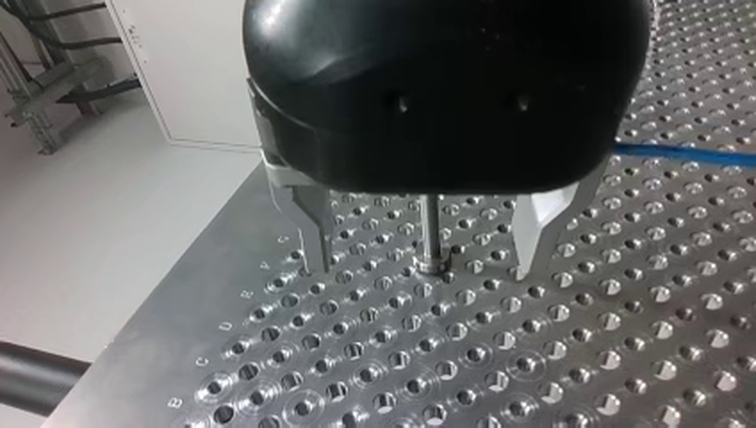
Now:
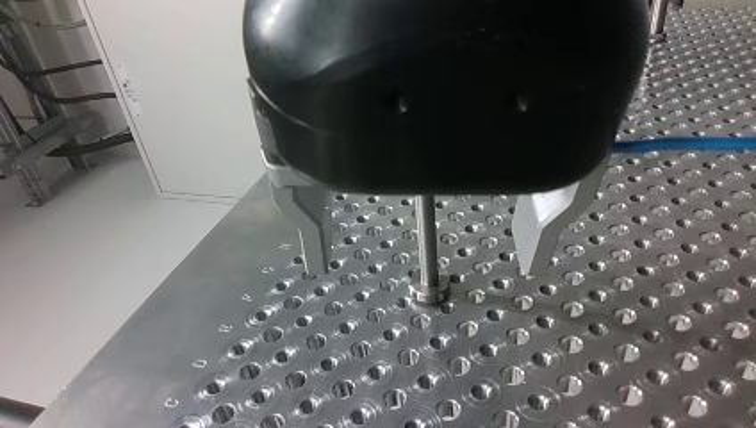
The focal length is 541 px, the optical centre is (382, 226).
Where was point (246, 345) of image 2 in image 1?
[266, 309]
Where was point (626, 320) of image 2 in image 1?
[612, 290]
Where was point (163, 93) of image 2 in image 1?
[169, 39]
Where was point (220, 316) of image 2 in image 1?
[240, 283]
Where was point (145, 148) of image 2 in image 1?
[154, 97]
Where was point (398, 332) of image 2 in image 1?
[403, 300]
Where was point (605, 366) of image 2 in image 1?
[588, 333]
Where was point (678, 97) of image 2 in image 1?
[681, 64]
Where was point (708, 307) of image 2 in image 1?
[687, 280]
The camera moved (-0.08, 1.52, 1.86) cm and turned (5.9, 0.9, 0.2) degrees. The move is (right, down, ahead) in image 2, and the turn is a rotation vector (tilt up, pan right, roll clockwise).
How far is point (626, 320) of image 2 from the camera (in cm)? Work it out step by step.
Same point in image 1: (612, 290)
Lens distortion: small
Without the rotation = (612, 290) rotated by (-5.9, -0.9, -0.2) degrees = (606, 346)
Disparity in y = 346 - 320 = 26 px
Pixels from centre = 346 - 226 = 120 px
Depth = (focal length · move down - pixels from centre · move ahead) / disparity = (541 · 1.52 - 120 · 1.86) / 26 = (822.32 - 223.2) / 26 = 599.12 / 26 = 23.0 cm
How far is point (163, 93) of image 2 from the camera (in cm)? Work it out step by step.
Same point in image 1: (169, 39)
Lens distortion: small
Without the rotation = (169, 39) rotated by (-5.9, -0.9, -0.2) degrees = (165, 99)
Disparity in y = 99 - 93 = 6 px, too small to triangulate
Estimated depth ≈ 150.2 cm
